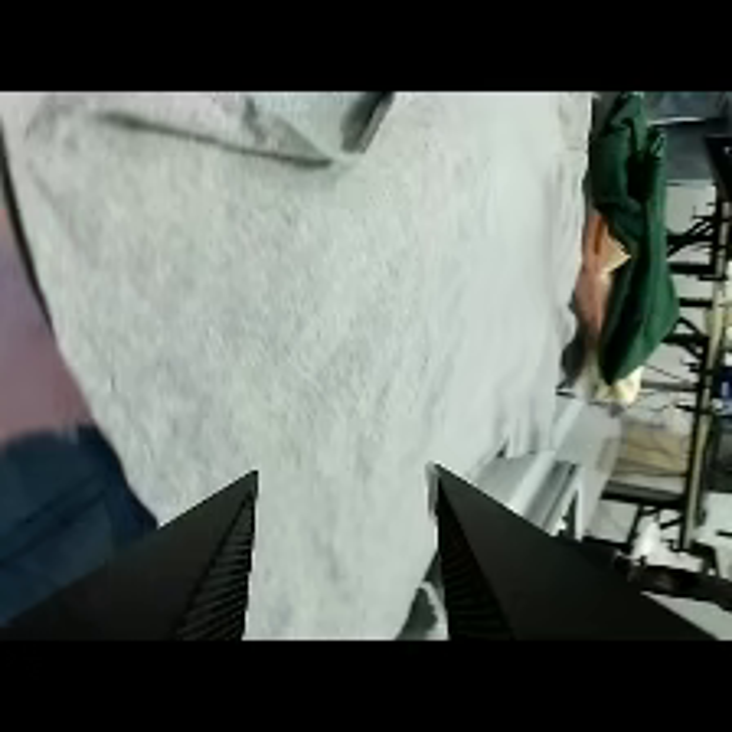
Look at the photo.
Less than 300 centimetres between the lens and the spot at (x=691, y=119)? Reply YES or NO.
YES
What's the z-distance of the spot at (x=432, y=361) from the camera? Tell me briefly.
I'd say 55.6 centimetres.
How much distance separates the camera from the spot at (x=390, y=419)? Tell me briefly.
Roughly 50.0 centimetres from the viewpoint.
